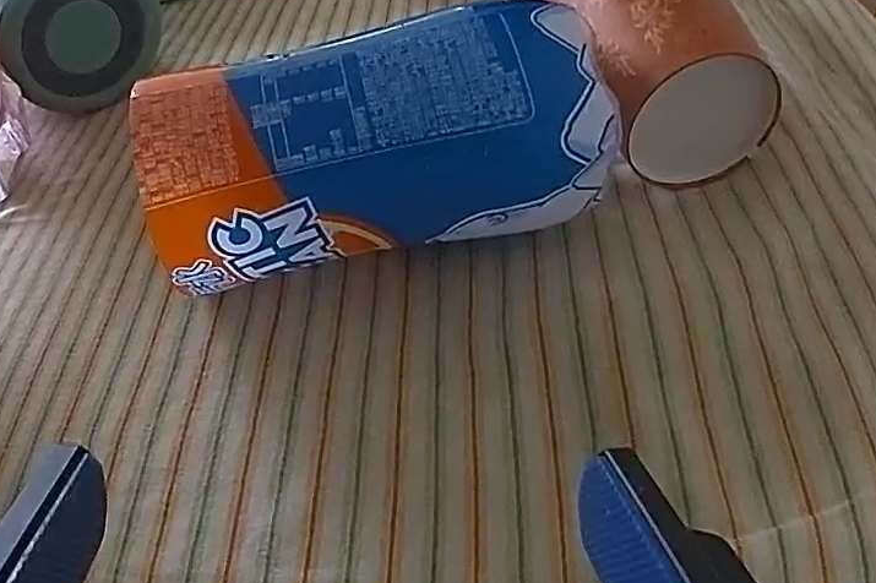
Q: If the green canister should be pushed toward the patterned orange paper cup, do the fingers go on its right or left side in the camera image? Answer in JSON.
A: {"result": "left"}
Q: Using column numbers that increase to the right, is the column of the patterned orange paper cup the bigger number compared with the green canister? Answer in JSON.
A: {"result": "yes"}
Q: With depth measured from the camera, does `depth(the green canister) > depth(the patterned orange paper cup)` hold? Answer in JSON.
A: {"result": "yes"}
